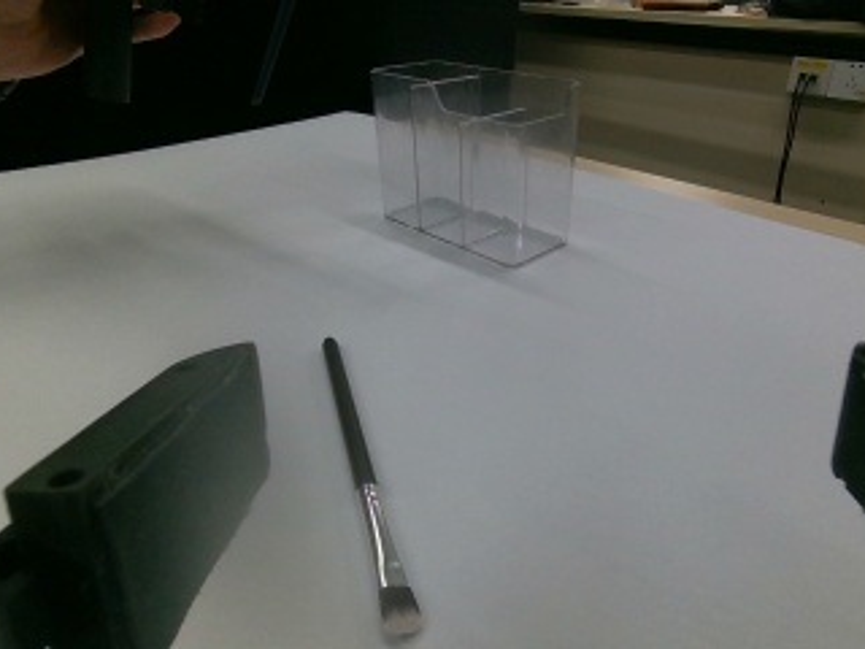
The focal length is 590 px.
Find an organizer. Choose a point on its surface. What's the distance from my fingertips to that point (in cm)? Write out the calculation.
Where the fingertips would meet: at (540, 358), depth ≈ 11.2 cm
Organizer: at (477, 125), depth ≈ 32.5 cm
Forward = object depth - fingertip depth = 32.5 - 11.2 = 21.3 cm
Right of the fingertips ≈ -1.8 cm
Down from the fingertips ≈ -11.6 cm
Straight-line distance = sqrt(forward^2 + right^2 + down^2) = sqrt(21.3^2 + (-1.8)^2 + (-11.6)^2) = 24.3 cm
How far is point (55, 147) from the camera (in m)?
0.79
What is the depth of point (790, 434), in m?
0.23
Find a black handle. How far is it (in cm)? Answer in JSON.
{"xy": [341, 388], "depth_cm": 24.6}
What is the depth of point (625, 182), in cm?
48.8
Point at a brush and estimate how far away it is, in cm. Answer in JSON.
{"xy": [396, 596], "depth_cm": 16.4}
